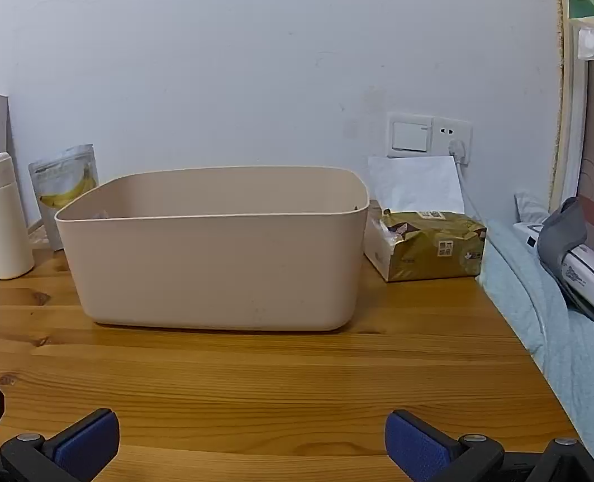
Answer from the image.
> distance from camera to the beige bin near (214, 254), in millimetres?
roughly 328 millimetres
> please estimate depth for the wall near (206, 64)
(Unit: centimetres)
roughly 72.1 centimetres
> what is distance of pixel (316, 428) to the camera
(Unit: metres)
roughly 0.266 metres
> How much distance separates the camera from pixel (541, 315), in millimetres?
roughly 459 millimetres
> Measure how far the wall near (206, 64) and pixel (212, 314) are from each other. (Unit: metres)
roughly 0.549 metres
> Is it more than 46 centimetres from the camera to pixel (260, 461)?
no
